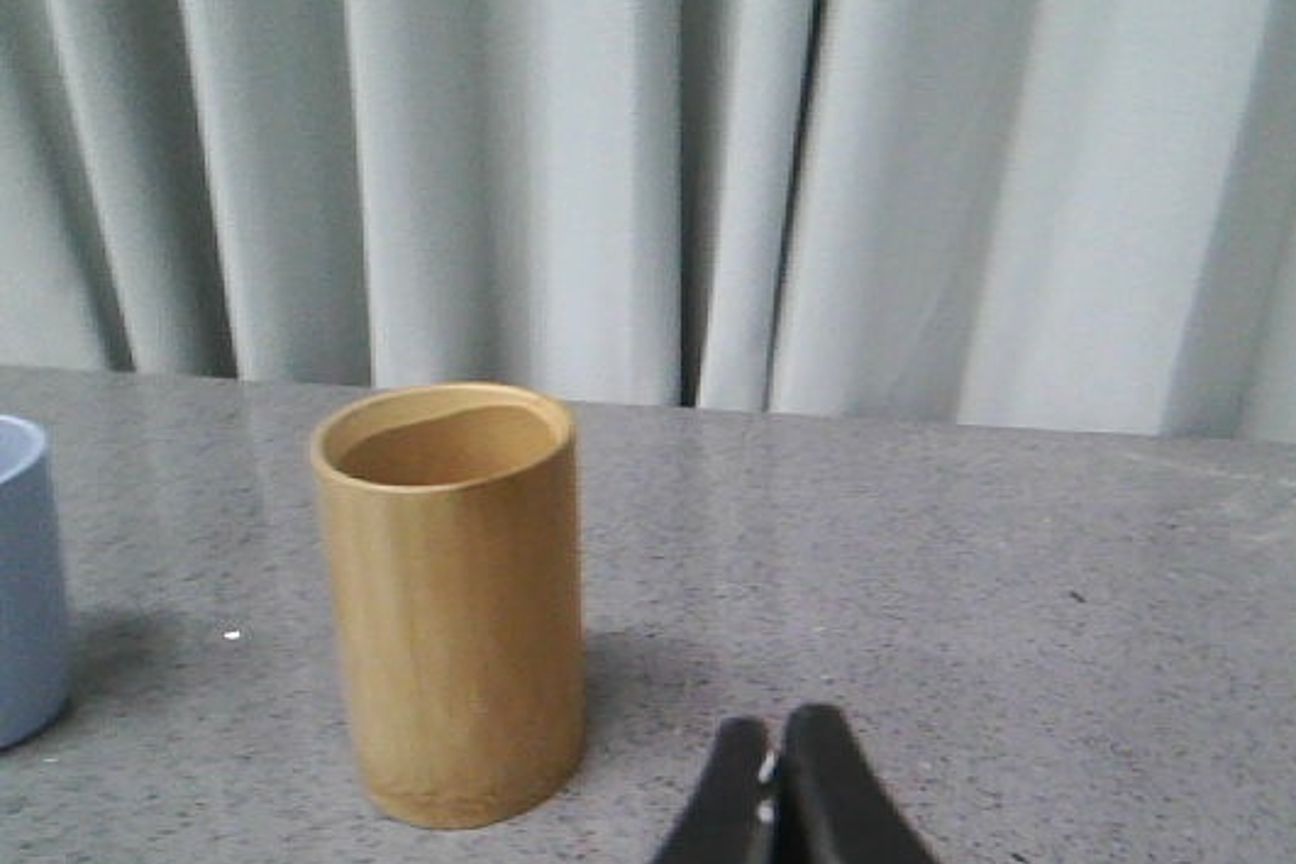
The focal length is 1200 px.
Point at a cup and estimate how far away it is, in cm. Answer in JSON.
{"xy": [442, 489], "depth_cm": 34.2}
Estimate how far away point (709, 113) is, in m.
0.668
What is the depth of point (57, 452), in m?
0.636
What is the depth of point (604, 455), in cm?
66.1
